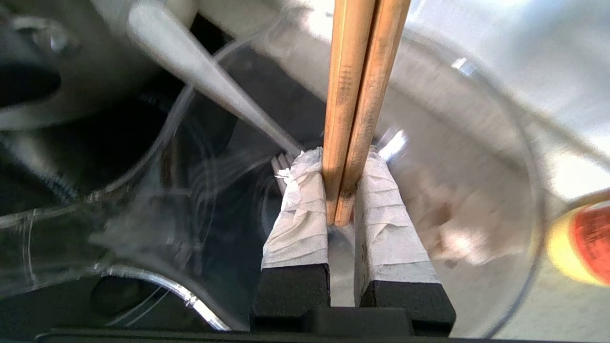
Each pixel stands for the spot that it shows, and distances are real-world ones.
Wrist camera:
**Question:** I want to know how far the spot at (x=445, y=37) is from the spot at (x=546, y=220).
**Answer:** 6.6 in

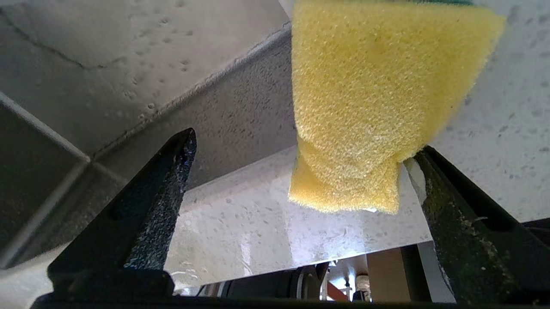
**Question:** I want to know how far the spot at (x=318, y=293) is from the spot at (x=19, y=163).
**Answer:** 22.8 in

